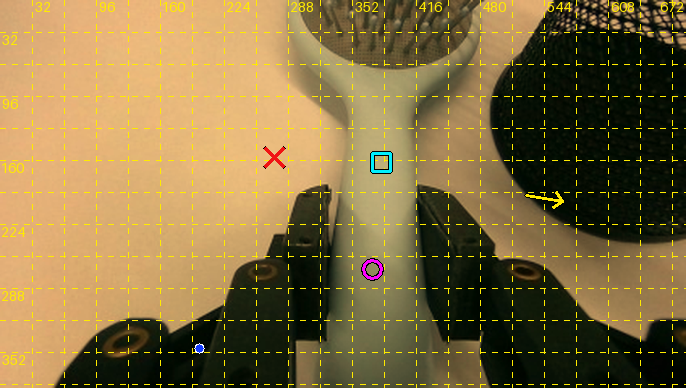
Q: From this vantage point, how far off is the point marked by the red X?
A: 12.5 centimeters
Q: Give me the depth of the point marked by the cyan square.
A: 8.8 centimeters
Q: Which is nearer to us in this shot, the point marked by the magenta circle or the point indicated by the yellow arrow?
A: The point marked by the magenta circle
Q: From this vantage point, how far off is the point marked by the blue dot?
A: 6.2 centimeters
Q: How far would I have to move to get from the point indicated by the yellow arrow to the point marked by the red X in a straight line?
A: 9.6 centimeters
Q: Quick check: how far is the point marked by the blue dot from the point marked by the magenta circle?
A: 3.7 centimeters
